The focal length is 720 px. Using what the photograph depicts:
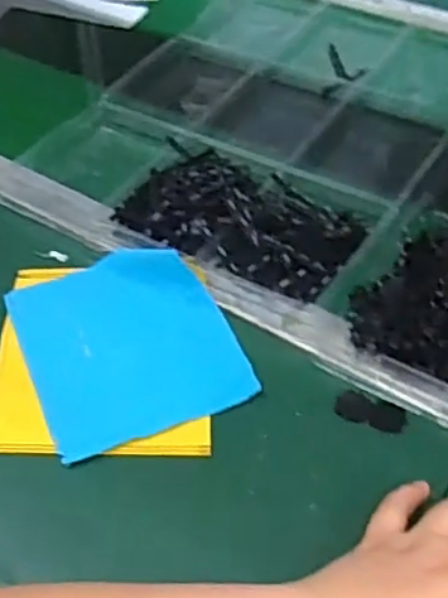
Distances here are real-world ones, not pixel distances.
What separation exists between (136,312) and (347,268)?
0.158 m

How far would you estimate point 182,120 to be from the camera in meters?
0.695

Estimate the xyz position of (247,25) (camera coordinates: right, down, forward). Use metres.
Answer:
(0.022, -0.296, 0.834)

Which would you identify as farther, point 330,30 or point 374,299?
point 330,30

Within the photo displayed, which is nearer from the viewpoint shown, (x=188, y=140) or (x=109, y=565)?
(x=109, y=565)

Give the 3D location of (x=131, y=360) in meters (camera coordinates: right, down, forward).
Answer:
(-0.066, 0.044, 0.508)

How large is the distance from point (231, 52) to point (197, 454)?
1.681ft

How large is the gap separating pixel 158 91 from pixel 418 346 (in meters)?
0.449

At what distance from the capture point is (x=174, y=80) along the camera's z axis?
2.641 ft

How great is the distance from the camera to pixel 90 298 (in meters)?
0.549

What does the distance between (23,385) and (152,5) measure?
1.845 ft

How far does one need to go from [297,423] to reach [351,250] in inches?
6.34

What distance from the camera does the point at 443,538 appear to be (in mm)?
373

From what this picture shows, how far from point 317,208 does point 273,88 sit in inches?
8.08

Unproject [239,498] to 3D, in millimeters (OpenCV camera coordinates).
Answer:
(9, 124, 439)

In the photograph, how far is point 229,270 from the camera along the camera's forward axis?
0.553 m

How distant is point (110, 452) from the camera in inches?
17.98

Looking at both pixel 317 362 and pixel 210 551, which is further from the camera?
pixel 317 362

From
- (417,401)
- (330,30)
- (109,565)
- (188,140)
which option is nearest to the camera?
(109,565)

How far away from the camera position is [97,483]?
17.39 inches

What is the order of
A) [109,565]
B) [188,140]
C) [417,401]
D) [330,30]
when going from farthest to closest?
[330,30] > [188,140] > [417,401] > [109,565]

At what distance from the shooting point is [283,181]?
63.1 centimetres

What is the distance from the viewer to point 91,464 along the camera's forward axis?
17.76 inches
